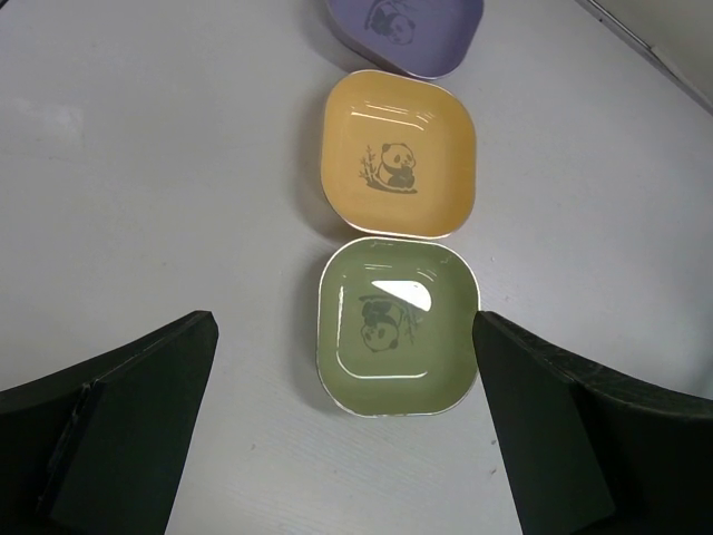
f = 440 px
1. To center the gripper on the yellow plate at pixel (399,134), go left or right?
right
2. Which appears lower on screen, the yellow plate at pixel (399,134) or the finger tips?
the finger tips
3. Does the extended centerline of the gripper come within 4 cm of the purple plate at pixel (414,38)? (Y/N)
N
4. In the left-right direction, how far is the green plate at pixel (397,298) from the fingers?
4.0 cm right
